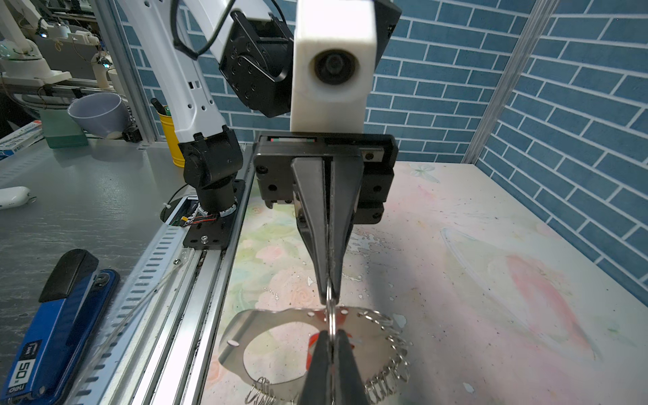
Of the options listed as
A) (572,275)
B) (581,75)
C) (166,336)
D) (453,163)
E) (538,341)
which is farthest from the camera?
(453,163)

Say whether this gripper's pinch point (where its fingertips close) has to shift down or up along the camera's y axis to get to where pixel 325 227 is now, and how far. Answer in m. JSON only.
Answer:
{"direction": "up", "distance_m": 0.041}

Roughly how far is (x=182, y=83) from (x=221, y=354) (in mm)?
340

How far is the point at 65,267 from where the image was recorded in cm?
27.3

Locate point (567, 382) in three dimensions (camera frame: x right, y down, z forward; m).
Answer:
(0.311, 0.208, 0.293)

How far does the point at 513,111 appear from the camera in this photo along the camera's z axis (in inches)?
26.45

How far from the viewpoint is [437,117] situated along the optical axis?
71.8cm

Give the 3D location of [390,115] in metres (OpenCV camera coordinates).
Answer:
(0.195, -0.270, 0.698)

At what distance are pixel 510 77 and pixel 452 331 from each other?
0.708 metres

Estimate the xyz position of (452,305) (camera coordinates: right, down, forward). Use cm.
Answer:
(19.6, 14.0, 35.7)

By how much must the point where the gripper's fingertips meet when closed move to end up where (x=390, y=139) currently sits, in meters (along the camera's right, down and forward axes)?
(0.048, -0.101, 0.079)

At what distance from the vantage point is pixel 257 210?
47.8 cm

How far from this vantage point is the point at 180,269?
35.6 cm

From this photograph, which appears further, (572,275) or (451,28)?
(451,28)

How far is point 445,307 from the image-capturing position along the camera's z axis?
0.355 m

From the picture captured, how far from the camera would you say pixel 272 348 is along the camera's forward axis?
285mm

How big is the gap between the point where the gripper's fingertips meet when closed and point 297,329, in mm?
237

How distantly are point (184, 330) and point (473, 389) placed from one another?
0.365m

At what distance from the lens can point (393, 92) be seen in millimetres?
661

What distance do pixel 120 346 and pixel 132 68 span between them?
602mm

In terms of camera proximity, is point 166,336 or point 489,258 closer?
point 166,336

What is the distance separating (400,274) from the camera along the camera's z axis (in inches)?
15.51

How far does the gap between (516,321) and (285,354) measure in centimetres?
35.0

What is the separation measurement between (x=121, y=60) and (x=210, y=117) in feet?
1.350

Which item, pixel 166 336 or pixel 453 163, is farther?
pixel 453 163

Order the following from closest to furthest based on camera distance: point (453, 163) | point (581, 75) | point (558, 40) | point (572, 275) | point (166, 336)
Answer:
point (166, 336)
point (572, 275)
point (581, 75)
point (558, 40)
point (453, 163)

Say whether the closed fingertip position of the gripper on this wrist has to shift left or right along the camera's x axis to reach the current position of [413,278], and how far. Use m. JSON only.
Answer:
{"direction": "right", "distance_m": 0.146}
